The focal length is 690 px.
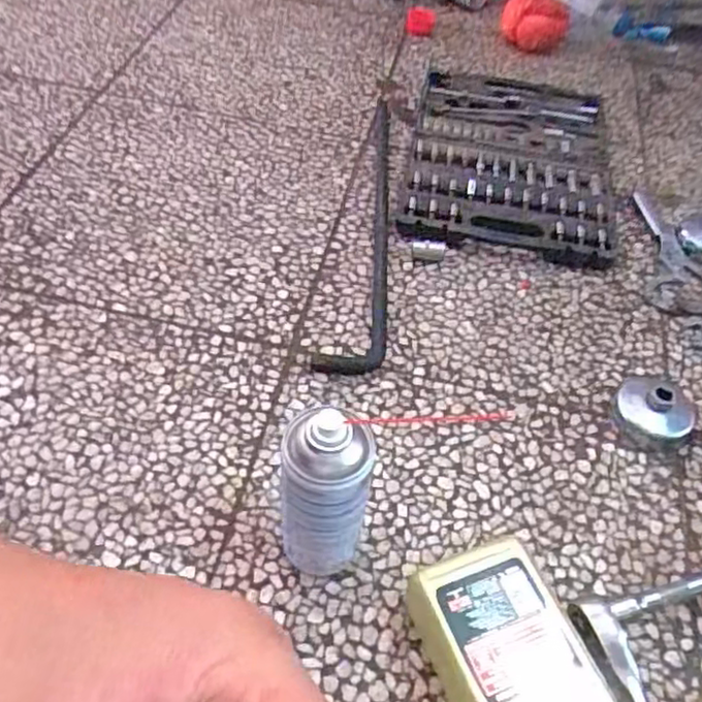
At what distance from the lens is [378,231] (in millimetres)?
854

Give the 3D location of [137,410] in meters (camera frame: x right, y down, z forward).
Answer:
(-0.204, 0.057, 0.664)

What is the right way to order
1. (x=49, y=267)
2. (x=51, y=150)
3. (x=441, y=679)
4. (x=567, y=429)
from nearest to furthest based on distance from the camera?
(x=441, y=679), (x=567, y=429), (x=49, y=267), (x=51, y=150)

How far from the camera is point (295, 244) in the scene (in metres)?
0.836

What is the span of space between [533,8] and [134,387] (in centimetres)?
101.1

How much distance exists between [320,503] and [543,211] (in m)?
0.563

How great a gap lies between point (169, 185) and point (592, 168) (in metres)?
0.575

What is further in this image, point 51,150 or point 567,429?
point 51,150

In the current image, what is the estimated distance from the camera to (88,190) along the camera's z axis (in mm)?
847

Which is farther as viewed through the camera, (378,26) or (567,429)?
(378,26)

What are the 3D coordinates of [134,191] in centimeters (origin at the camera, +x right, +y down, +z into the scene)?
(-26.8, -19.8, 85.9)

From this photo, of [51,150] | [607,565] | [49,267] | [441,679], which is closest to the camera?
[441,679]

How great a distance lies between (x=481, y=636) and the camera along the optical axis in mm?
494

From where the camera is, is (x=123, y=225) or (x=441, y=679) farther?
(x=123, y=225)

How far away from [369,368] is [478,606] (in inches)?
11.02

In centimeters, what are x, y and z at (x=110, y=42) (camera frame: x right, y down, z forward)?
(-36.5, -46.9, 105.4)

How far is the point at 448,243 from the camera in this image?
83.9cm

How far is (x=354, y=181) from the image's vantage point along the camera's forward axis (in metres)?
0.921

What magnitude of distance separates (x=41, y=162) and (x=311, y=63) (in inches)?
17.93

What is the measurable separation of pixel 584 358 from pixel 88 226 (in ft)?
1.925

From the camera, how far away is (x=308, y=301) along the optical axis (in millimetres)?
776

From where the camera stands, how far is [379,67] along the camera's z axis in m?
1.115

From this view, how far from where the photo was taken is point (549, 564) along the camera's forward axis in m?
0.598
